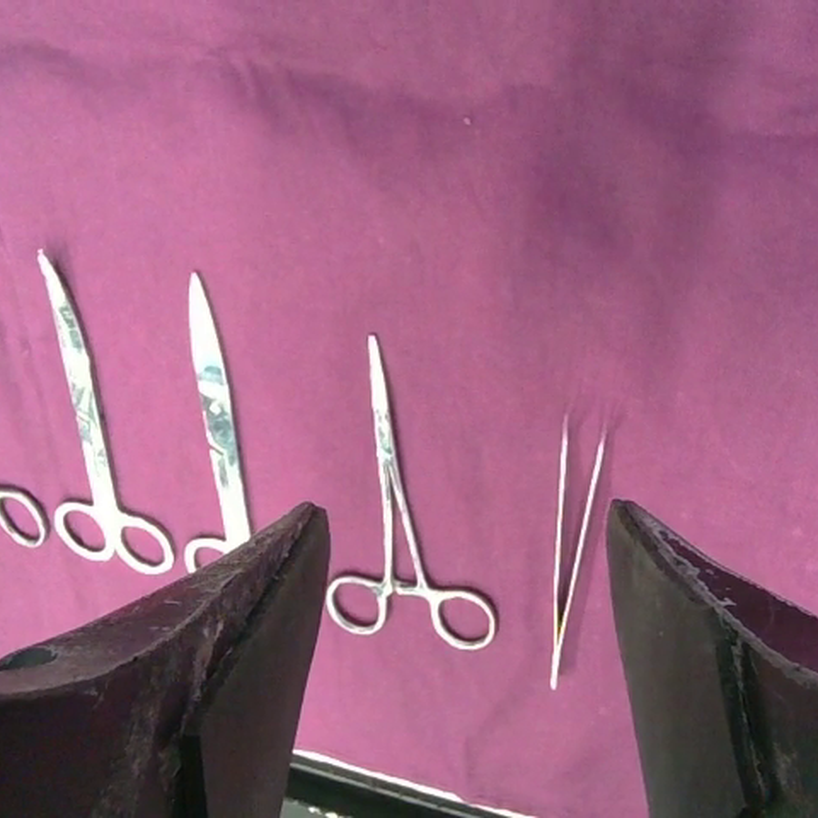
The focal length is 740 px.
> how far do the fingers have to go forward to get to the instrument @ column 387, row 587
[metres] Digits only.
0.047
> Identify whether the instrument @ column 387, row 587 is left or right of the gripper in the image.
left
